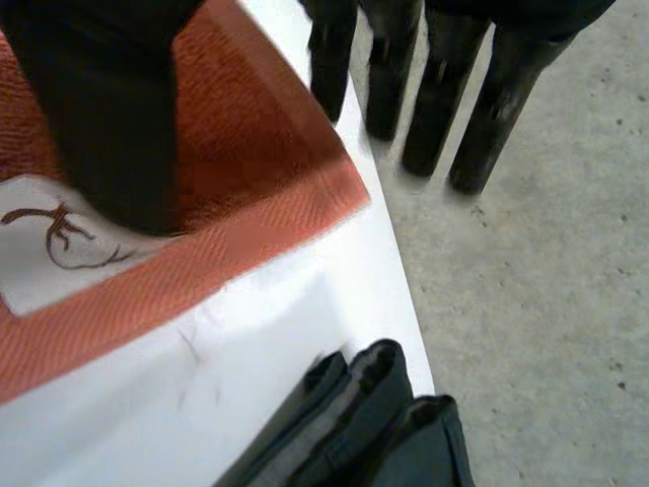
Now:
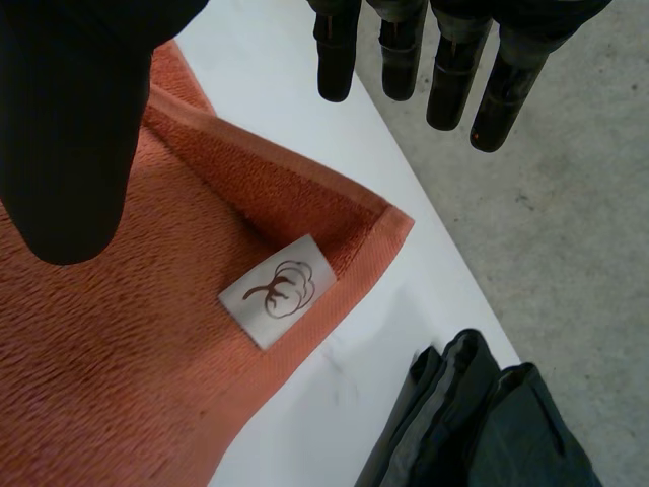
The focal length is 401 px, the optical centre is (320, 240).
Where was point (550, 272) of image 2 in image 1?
[486, 296]
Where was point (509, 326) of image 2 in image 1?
[431, 343]
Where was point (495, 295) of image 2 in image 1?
[424, 308]
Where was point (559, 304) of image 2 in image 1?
[486, 332]
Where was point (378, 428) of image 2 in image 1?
[237, 448]
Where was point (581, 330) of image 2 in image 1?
[501, 362]
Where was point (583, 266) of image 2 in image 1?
[520, 297]
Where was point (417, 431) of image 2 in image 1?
[287, 462]
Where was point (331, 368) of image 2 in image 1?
[186, 354]
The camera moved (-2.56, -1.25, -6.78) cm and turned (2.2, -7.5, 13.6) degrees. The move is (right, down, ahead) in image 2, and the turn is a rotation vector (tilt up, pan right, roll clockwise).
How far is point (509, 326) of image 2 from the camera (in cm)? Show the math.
Same point in image 1: (431, 343)
Lens distortion: small
Corrected for the turn = (431, 343) rotated by (-2.2, 7.5, -13.6) degrees = (516, 328)
Parallax in x = 516 - 509 = 7 px, too small to triangulate
Depth: about 56.5 cm
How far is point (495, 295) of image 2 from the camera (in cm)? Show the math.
Same point in image 1: (424, 308)
Lens distortion: small
Corrected for the turn = (424, 308) rotated by (-2.2, 7.5, -13.6) degrees = (499, 293)
Parallax in x = 499 - 495 = 4 px, too small to triangulate
Depth: about 56.5 cm
